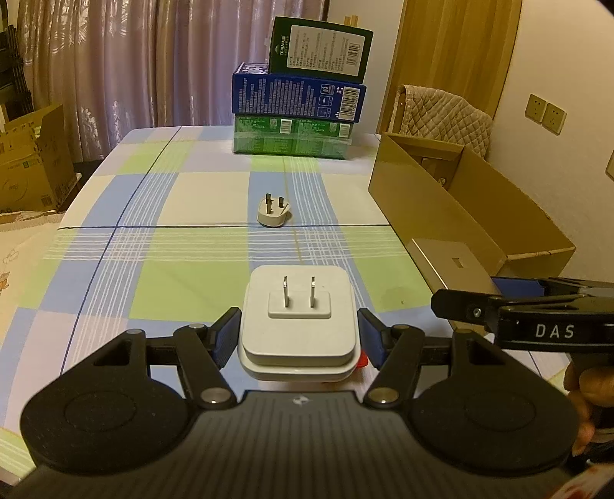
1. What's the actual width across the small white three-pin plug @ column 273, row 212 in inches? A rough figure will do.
2
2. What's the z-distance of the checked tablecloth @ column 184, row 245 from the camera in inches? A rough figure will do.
15
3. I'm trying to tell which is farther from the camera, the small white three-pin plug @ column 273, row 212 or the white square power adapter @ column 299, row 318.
small white three-pin plug
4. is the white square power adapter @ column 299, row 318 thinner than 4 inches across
Yes.
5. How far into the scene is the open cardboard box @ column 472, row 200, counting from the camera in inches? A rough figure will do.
21
